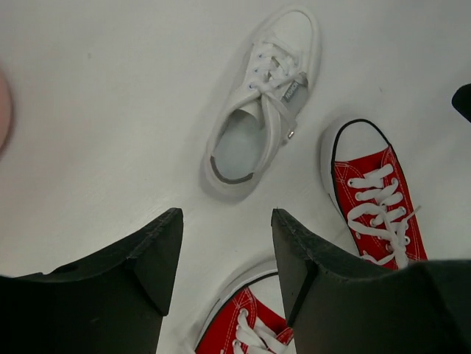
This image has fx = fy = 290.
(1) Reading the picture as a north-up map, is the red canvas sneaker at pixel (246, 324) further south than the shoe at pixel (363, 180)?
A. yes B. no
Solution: A. yes
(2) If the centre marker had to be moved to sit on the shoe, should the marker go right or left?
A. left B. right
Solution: B. right
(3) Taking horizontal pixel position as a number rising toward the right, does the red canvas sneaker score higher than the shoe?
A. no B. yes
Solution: A. no
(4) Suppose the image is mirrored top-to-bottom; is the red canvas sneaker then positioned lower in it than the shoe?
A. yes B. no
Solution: B. no
